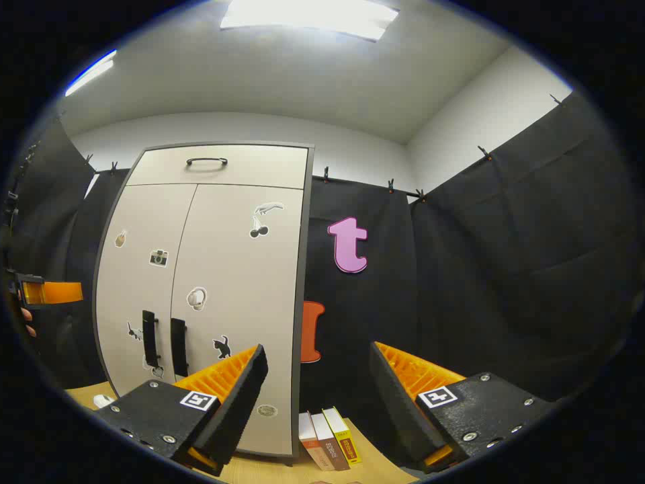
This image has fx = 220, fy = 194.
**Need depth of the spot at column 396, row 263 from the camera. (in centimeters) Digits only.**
101.9

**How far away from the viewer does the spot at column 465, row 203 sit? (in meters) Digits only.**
0.855

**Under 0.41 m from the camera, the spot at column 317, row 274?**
no

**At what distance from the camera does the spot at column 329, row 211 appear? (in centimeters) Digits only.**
102.2

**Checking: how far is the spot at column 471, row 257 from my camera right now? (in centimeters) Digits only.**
78.8

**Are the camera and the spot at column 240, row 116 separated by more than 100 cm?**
yes

